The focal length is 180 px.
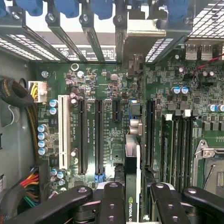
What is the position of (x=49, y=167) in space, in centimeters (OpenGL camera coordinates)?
(-7.5, -6.8, -22.6)

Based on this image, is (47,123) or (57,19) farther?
(47,123)

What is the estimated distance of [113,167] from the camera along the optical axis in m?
0.227

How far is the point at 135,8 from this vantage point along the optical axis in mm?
107

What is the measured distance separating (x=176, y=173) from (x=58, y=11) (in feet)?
0.689

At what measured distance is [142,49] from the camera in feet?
0.476

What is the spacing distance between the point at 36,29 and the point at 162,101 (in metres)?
0.153

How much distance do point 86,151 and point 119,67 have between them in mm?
109

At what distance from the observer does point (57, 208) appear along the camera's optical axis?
0.083 metres

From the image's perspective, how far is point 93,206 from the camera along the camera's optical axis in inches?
3.62

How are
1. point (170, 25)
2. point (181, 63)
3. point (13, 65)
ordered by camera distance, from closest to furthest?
point (170, 25) < point (13, 65) < point (181, 63)

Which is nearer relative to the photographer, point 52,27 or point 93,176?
point 52,27

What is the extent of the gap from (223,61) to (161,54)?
0.082 meters

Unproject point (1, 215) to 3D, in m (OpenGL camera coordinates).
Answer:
(-0.096, -0.090, -0.164)

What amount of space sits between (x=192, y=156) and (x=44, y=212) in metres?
0.194

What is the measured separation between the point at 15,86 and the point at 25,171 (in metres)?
0.098

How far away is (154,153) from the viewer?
0.224 m

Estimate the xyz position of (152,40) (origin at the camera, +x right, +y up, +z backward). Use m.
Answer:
(0.028, 0.049, -0.125)

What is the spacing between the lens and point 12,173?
0.622 feet

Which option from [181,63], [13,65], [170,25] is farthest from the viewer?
[181,63]

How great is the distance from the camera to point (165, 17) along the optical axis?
0.356 feet

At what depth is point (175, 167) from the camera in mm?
223

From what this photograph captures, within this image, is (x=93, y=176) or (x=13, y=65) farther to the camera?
(x=93, y=176)
